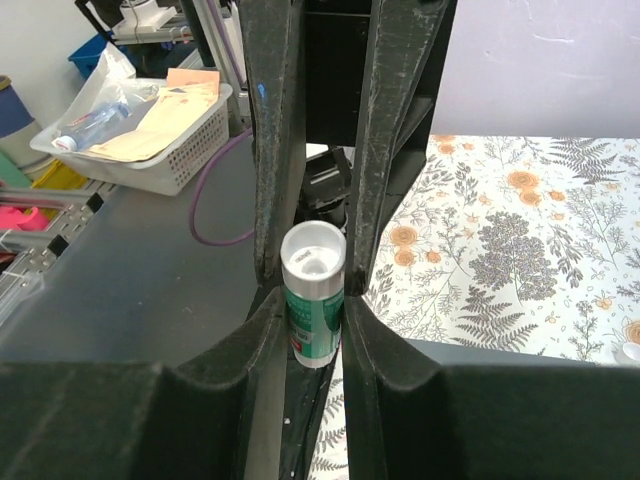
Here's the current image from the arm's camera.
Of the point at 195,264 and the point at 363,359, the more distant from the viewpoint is the point at 195,264.
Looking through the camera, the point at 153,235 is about 66cm away.
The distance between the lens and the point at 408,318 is 49cm.
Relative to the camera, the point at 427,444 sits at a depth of 5cm.
